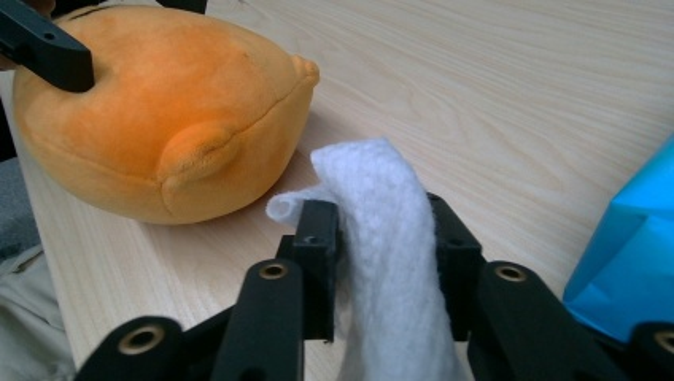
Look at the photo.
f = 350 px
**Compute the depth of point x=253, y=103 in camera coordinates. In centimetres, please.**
Around 15.5 cm

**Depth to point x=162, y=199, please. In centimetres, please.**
Around 15.1 cm

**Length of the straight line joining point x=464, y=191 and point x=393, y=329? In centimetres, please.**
Around 13.7 cm

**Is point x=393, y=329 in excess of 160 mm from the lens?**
Nope

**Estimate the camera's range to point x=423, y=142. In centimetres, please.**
Around 21.6 cm

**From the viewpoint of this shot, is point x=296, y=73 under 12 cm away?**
Nope

